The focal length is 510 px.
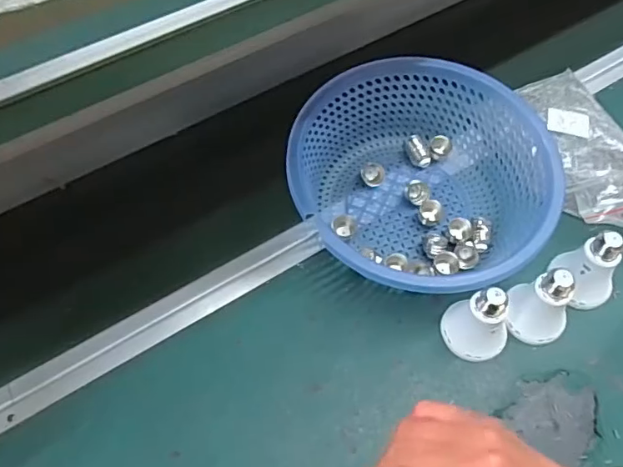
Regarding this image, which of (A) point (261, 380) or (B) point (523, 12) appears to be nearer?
(A) point (261, 380)

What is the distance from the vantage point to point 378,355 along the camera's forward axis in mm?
527

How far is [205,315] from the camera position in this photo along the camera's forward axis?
0.547 metres

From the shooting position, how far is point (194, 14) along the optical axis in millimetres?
854

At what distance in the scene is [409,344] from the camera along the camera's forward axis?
531mm

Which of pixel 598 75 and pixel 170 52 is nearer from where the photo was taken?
pixel 598 75

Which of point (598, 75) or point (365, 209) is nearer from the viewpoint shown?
point (365, 209)

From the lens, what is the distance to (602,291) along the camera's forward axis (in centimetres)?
54.5

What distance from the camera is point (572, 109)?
647 mm

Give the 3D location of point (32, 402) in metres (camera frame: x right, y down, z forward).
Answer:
(-0.278, 0.168, 0.512)

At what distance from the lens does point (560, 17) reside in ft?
3.474

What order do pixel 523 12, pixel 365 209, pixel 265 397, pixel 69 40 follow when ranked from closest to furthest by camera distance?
pixel 265 397, pixel 365 209, pixel 69 40, pixel 523 12

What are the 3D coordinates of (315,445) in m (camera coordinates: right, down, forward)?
(0.004, 0.202, 0.490)

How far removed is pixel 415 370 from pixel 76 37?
0.763m

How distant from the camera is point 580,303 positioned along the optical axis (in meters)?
0.546

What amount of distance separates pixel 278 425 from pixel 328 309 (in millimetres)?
128

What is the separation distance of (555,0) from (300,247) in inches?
32.64

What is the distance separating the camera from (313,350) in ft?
1.743

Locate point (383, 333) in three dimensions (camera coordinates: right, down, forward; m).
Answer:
(0.075, 0.105, 0.538)

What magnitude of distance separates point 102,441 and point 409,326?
32.2cm

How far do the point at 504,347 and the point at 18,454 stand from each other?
0.484 meters

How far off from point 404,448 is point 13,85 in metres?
0.769

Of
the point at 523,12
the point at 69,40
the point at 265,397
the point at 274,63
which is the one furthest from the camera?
the point at 523,12
